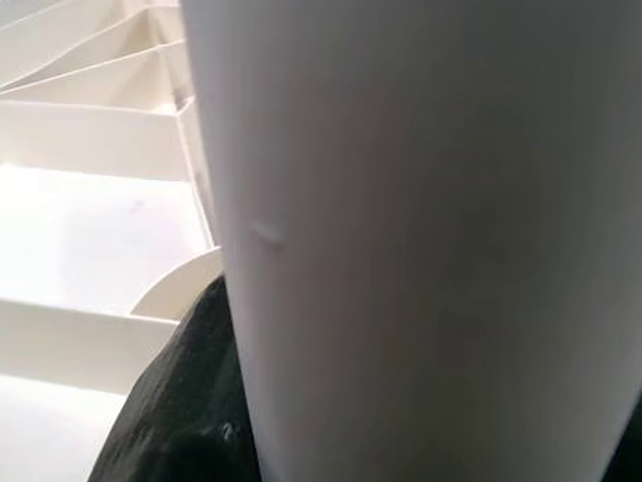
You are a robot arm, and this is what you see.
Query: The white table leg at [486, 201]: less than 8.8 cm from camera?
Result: Yes
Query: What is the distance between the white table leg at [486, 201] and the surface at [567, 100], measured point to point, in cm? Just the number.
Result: 1.1
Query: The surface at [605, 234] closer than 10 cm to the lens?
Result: Yes
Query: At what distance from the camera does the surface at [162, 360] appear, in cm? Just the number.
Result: 6.7
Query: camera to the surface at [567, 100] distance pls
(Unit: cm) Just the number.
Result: 4.4
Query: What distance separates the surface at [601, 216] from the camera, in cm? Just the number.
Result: 5.0
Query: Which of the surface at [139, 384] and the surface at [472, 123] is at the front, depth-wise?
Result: surface at [472, 123]
